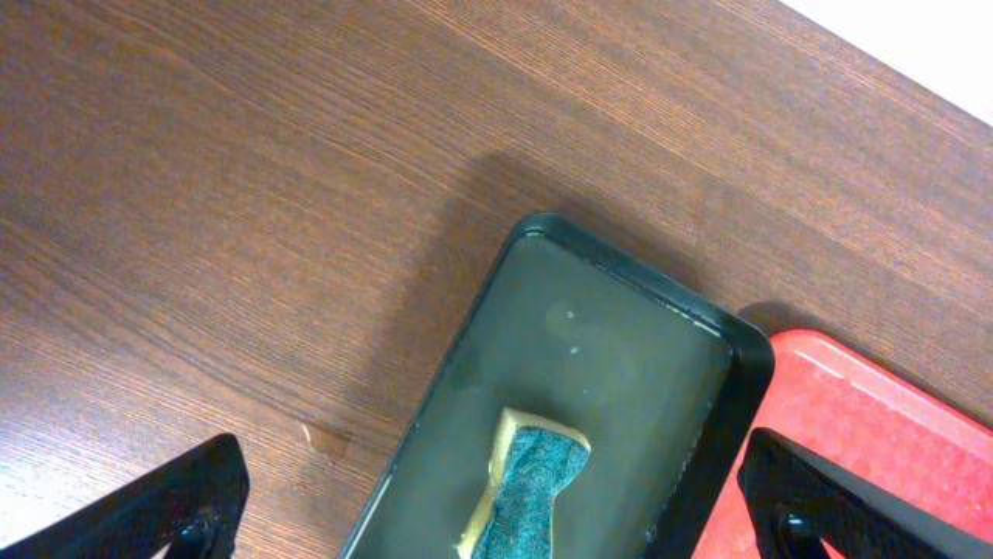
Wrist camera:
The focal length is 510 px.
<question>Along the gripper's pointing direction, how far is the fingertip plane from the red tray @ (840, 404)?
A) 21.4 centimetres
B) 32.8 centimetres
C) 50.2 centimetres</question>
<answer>A) 21.4 centimetres</answer>
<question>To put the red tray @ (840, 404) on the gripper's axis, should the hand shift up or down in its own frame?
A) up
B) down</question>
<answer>B) down</answer>
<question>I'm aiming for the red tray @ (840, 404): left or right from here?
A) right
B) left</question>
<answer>A) right</answer>
